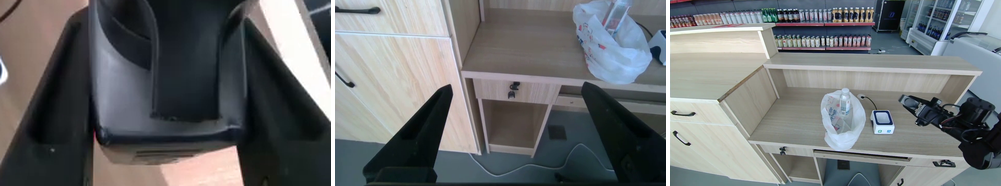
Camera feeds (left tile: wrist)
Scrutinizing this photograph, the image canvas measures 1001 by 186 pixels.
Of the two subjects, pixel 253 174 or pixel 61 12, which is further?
pixel 61 12

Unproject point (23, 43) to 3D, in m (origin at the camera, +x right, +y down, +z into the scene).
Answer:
(-0.151, -0.052, 0.408)

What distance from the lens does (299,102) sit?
94 mm

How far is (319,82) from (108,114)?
27.3cm

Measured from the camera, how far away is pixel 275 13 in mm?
324

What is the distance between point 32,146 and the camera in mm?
80

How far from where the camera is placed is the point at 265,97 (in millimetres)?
95

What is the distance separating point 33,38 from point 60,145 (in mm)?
371

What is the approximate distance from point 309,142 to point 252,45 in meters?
0.030

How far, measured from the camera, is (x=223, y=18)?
0.067 m

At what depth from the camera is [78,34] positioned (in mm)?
106

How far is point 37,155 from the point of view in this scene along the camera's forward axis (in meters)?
0.079

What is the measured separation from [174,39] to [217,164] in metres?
0.513

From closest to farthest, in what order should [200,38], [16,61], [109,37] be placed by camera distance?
[200,38] → [109,37] → [16,61]

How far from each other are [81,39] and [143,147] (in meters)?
0.035

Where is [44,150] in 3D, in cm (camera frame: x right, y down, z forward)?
(-2.4, 1.1, 8.0)

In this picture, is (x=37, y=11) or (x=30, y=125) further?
(x=37, y=11)

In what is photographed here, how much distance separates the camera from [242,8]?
6.9 centimetres

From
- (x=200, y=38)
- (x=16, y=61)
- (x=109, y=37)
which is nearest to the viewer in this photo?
(x=200, y=38)

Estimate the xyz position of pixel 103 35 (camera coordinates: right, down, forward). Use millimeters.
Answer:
(-14, -13, 89)

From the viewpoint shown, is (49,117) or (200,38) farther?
(49,117)

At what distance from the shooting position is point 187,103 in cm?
6.8

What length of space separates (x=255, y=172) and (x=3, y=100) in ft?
1.047
